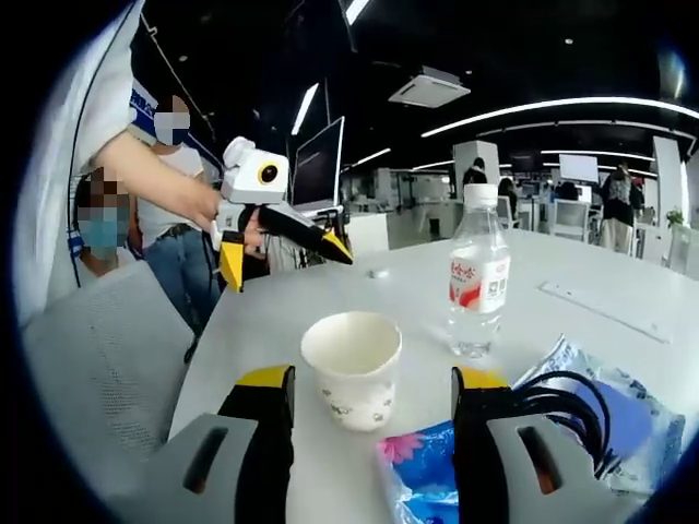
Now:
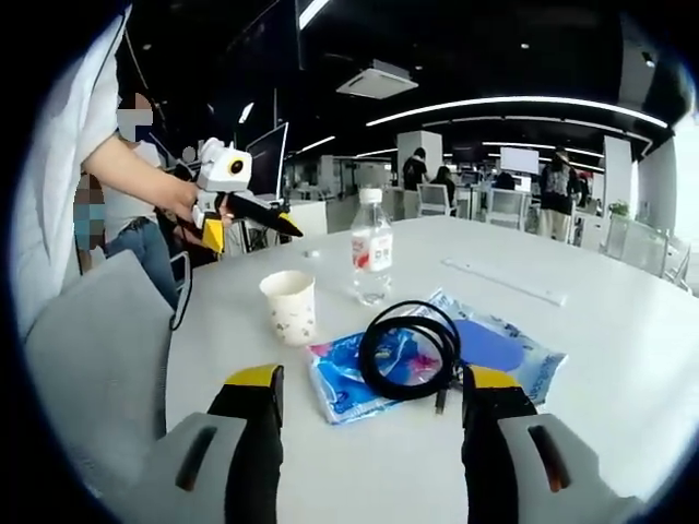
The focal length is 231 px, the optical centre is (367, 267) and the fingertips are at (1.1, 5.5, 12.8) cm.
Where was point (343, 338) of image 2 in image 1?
[439, 426]
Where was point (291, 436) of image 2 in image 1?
out of view
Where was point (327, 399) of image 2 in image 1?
out of view
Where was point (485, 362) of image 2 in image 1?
[621, 444]
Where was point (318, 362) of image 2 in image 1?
[404, 498]
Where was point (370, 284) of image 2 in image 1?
[473, 329]
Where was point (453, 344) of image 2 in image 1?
[603, 435]
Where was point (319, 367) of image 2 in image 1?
[404, 502]
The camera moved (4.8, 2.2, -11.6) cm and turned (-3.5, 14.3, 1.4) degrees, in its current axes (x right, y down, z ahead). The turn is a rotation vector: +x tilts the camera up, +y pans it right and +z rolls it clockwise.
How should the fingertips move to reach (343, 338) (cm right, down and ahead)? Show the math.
Same point in image 1: (439, 426)
Lens distortion: too large to triangulate
Estimated depth ~ 26.2 cm
Right of the camera ~ -2.9 cm
Down from the camera ~ 8.4 cm
Offset = (right, down, depth) - fingertips = (-2.9, 8.4, 26.2) - (1.1, 5.5, 12.8) = (-4.0, 2.9, 13.4) cm
Between the fingers? no
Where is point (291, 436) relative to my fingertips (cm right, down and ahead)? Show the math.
Same point in image 1: out of view, so can't triangulate
Estimated depth ~ 15.0 cm
Right of the camera ~ -6.6 cm
Down from the camera ~ 14.4 cm
Offset = (right, down, depth) - fingertips = (-6.6, 14.4, 15.0) - (1.1, 5.5, 12.8) = (-7.7, 8.9, 2.2) cm
Between the fingers? no
